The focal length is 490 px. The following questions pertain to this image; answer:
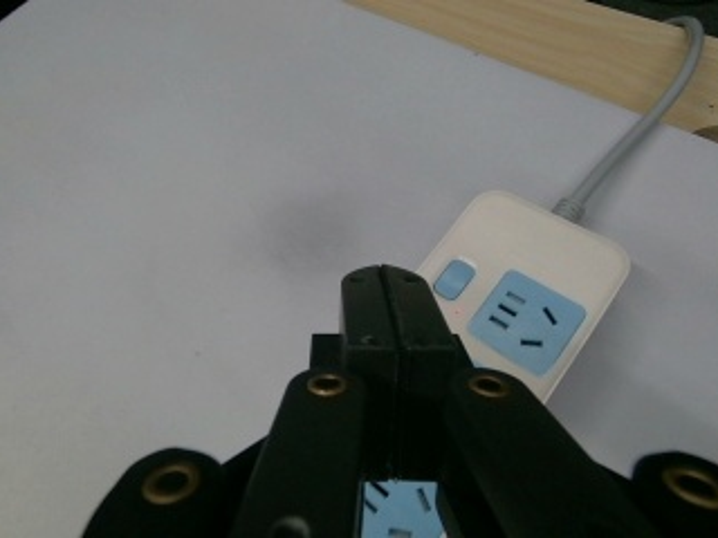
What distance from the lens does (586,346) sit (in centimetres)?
21.4

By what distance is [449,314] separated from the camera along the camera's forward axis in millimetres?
199

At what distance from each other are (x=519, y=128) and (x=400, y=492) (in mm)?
199

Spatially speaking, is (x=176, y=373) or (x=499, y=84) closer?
(x=176, y=373)

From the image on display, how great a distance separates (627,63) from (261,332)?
0.903 ft

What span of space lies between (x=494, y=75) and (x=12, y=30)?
1.409ft

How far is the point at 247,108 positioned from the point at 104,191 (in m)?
0.108

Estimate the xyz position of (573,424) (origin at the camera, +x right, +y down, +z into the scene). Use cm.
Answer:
(8.5, 6.2, 20.0)

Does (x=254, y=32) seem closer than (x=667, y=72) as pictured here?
No

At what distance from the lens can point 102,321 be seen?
260 mm

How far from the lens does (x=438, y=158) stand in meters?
0.272

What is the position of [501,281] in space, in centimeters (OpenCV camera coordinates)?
(5.7, 0.5, 20.2)

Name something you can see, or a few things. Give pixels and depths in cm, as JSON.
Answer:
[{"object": "small blue switch", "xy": [456, 281], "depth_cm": 20.5}, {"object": "top socket", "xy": [526, 321], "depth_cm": 19.3}]

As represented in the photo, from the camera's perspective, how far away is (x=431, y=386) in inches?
3.07

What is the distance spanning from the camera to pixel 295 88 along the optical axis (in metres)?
0.318

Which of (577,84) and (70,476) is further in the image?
(577,84)

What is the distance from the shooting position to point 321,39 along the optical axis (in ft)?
1.102

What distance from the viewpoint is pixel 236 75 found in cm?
33.5
